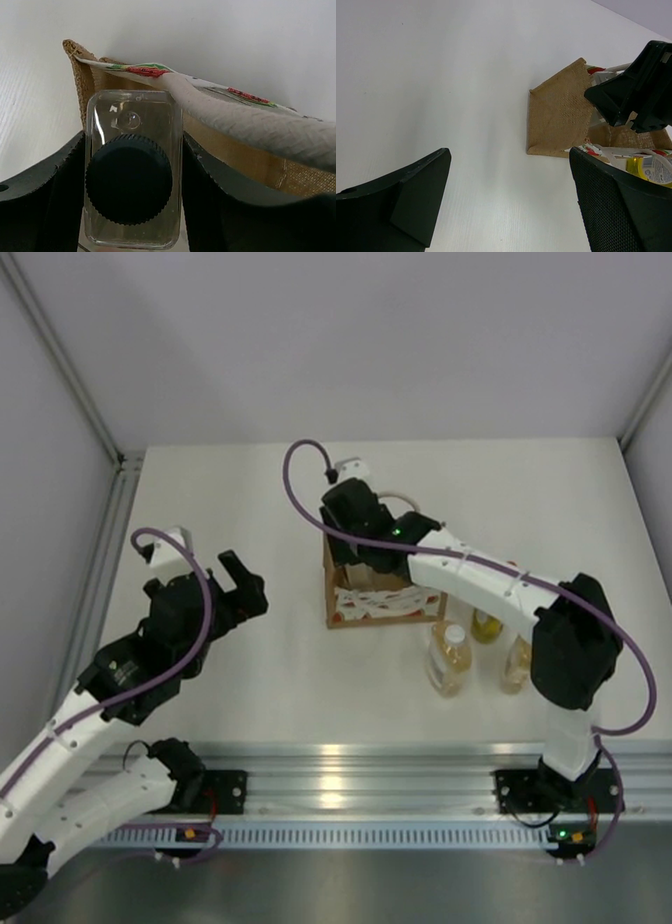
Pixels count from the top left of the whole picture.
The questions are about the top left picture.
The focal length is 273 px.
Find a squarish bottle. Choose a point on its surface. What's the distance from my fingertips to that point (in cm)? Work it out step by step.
Where the fingertips would meet: at (133, 135), depth ≈ 14.9 cm
Squarish bottle: at (133, 111), depth ≈ 12.5 cm
Ahead = object depth − fingertip depth = 12.5 − 14.9 = -2.4 cm
Right of the fingertips ≈ 0.1 cm
Down from the fingertips ≈ -1.4 cm
Straight-line distance = √(ahead² + right² + down²) = √((-2.4)² + 0.1² + (-1.4)²) = 2.8 cm
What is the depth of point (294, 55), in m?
0.299
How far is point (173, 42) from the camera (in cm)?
29.7
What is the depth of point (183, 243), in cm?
29.6
